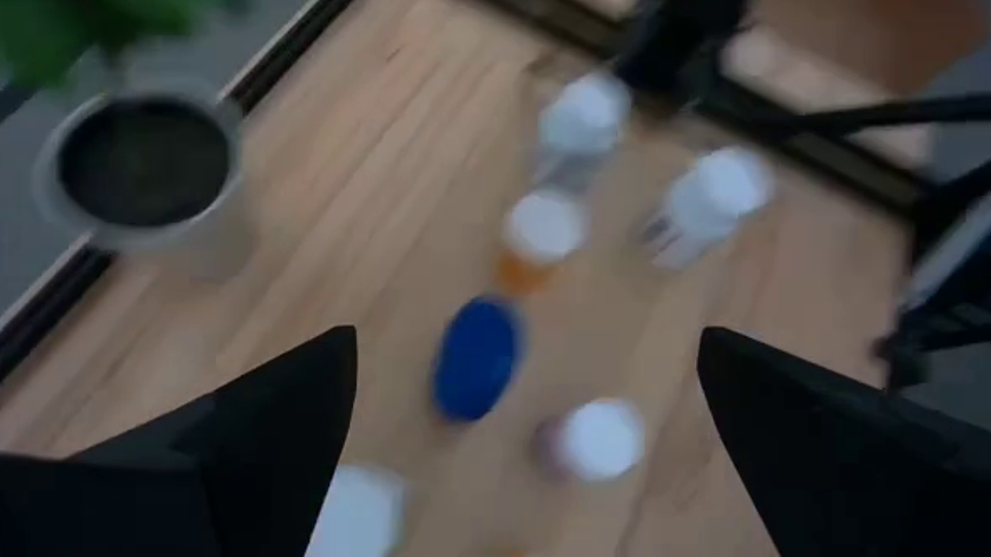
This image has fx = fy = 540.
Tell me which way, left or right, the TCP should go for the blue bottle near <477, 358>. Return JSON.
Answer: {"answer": "left"}
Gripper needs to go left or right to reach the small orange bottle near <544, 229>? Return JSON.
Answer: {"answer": "right"}
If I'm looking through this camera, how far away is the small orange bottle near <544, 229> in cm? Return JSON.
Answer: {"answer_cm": 33.0}
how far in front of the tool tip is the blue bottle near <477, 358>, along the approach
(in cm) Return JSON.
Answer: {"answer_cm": 13.8}
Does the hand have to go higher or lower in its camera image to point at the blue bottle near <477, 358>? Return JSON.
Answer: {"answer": "down"}
